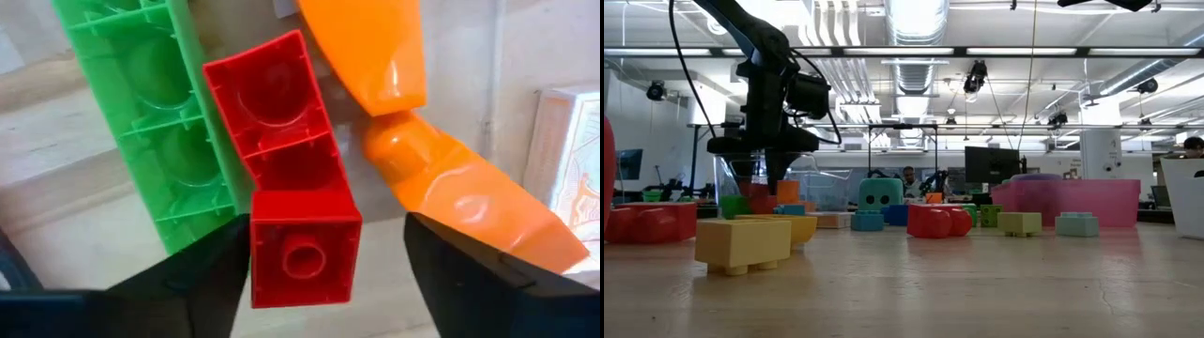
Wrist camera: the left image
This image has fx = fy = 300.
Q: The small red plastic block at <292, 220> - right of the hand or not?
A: No.
